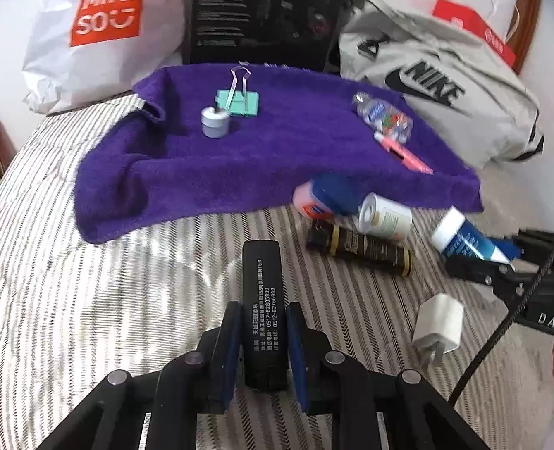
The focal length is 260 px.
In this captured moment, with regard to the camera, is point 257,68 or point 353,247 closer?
point 353,247

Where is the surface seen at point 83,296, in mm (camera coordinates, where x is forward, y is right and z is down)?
(112, -112, 40)

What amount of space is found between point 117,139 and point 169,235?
3.03 inches

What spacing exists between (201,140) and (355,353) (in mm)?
198

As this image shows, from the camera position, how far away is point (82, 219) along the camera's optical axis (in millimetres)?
117

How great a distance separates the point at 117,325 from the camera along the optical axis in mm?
108

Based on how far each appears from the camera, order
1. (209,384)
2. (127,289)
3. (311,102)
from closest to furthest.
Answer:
1. (209,384)
2. (127,289)
3. (311,102)

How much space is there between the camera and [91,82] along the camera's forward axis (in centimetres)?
21.1

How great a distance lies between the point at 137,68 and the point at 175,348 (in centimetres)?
31.3

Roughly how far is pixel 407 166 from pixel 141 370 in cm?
28.8

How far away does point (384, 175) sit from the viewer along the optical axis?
6.73 inches

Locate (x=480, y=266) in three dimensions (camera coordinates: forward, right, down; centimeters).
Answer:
(13.1, 14.0, 2.5)

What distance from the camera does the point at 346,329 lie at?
132 mm

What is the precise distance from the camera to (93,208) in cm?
11.8

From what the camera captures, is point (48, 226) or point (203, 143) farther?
point (203, 143)

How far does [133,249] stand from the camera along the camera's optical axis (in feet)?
0.45

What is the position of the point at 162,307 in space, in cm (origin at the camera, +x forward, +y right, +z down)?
(12.1, -6.1, 4.4)

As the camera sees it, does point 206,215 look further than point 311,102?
No

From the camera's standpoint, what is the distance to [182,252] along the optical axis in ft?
0.47

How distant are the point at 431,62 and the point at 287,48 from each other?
0.22m

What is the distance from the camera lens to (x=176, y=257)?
0.14 meters

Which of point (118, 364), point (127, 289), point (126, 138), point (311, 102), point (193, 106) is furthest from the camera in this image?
point (311, 102)

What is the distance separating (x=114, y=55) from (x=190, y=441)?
1.113 ft
